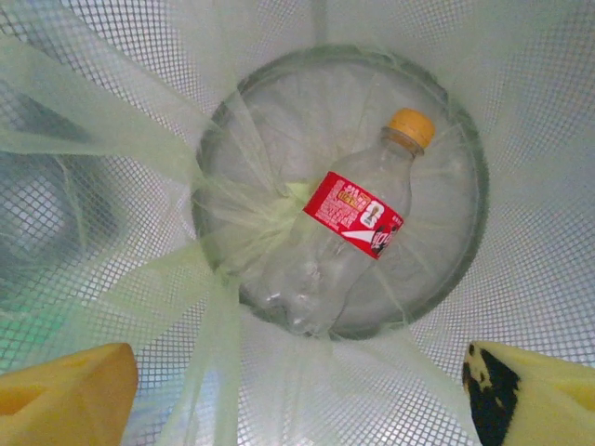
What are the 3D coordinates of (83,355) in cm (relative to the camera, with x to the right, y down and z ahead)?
(-4.9, 3.0, 8.4)

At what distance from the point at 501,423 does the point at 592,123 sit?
25.1cm

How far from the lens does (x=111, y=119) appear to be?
0.957 feet

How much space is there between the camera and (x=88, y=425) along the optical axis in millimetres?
74

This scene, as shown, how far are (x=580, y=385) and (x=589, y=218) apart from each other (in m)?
0.251

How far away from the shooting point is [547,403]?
0.064 m

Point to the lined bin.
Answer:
[521, 111]

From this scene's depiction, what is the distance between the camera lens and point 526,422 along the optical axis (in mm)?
70

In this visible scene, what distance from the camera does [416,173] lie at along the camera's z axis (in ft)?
0.909

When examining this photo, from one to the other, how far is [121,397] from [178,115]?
0.826 feet

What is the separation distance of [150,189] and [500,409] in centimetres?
28.7

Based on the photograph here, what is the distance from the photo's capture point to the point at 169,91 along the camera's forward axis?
0.294 metres

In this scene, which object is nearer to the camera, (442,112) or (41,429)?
(41,429)

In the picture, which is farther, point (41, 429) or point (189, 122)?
point (189, 122)

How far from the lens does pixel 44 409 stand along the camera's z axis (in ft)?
0.203

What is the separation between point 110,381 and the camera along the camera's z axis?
82mm

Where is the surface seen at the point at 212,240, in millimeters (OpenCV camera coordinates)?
(-65, 13, 295)

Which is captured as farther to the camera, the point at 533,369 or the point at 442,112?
the point at 442,112
